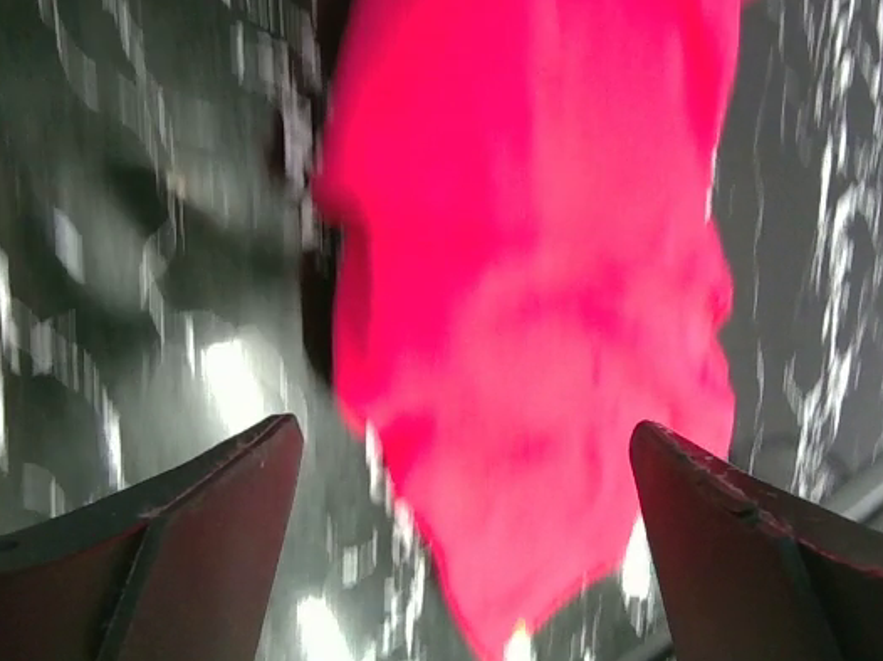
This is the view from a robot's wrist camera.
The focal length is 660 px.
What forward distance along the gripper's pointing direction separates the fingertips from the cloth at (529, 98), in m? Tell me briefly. 0.090 m ahead.
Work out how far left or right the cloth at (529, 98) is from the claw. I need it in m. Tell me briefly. About 0.017 m right.
